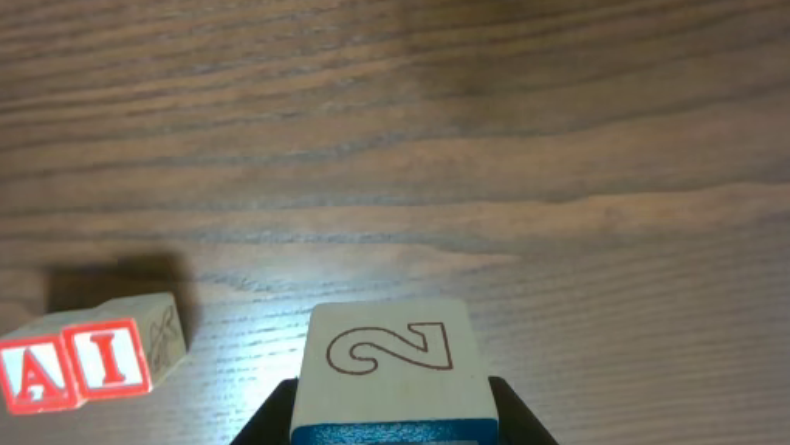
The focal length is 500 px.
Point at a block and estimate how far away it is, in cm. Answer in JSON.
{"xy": [395, 410], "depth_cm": 7.1}
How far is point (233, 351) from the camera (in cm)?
21.4
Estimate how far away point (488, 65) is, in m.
0.184
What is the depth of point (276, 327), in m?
0.210
